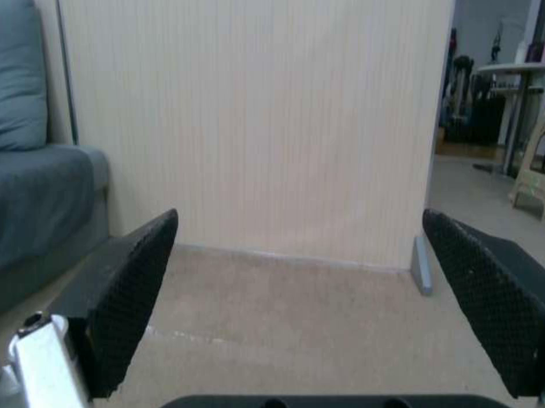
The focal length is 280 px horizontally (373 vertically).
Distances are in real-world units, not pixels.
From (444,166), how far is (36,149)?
3040mm

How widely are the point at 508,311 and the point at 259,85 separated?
931 millimetres

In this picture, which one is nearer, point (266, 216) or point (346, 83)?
point (346, 83)

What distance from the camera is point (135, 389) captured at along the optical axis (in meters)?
0.60

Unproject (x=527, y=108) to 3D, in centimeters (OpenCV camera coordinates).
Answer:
(267.8, -75.5, 291.2)

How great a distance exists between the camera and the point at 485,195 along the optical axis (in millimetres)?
1895

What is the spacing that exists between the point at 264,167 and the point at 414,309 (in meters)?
0.59

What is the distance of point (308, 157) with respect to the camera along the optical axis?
983 millimetres

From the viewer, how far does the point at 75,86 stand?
1049mm

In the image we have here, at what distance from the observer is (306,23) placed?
872 mm

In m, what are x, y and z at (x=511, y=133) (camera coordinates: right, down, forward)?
(2.332, -0.517, 2.714)

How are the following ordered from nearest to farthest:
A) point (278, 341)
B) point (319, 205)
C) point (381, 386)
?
point (381, 386), point (278, 341), point (319, 205)

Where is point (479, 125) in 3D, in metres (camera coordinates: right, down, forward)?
(3.602, -1.028, 4.846)

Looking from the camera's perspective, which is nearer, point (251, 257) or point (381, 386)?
point (381, 386)

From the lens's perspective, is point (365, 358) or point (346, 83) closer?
point (365, 358)

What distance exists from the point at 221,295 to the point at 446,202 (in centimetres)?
148.1

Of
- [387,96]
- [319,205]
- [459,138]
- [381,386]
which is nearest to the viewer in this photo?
[381,386]

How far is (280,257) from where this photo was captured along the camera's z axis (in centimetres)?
109.7

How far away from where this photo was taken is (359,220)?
100.7 cm

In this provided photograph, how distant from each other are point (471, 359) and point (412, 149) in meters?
0.48

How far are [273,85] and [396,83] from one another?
1.281 ft

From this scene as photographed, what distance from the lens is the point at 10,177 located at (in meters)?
0.73

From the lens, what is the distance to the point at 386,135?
3.001ft
